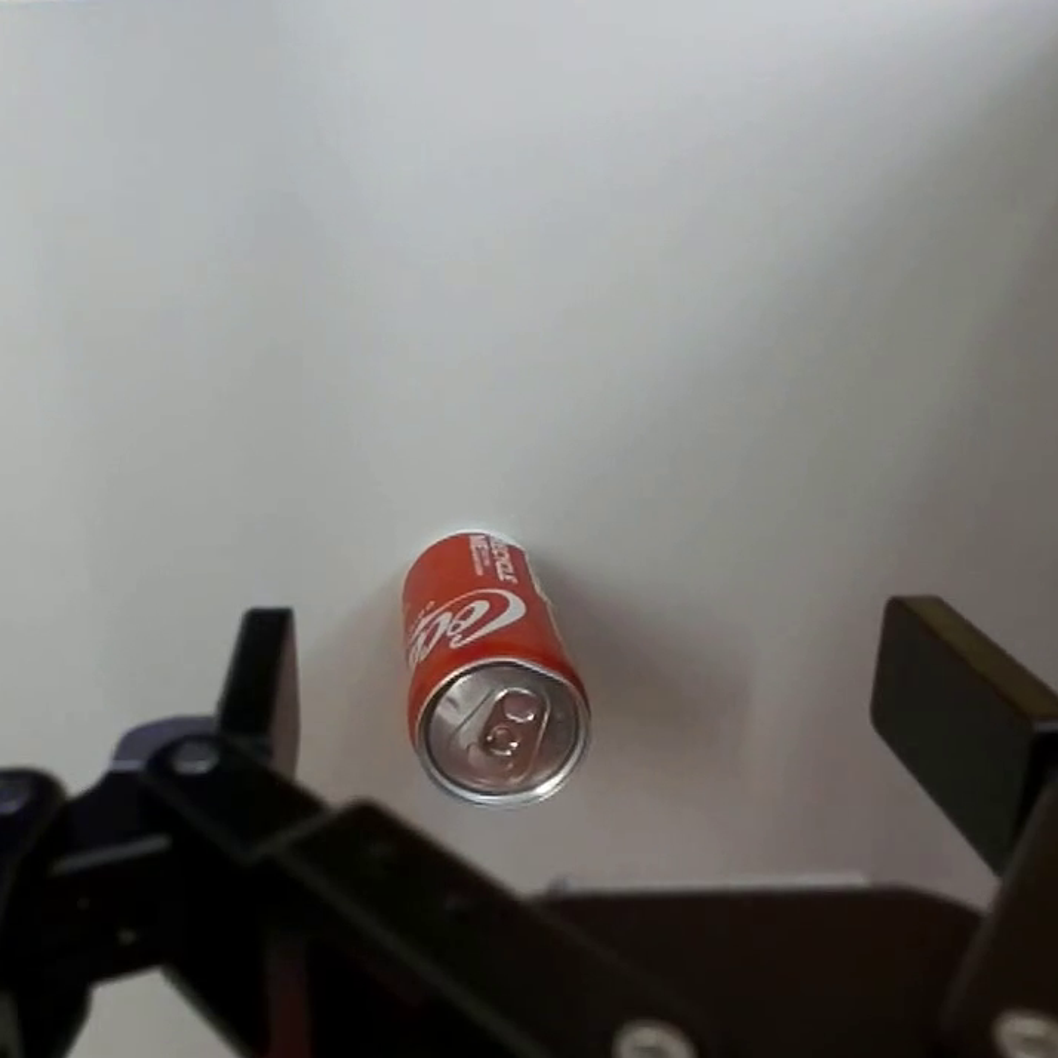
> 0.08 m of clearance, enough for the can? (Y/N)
Y
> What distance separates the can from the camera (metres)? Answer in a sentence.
It's roughly 0.340 m from the lens.
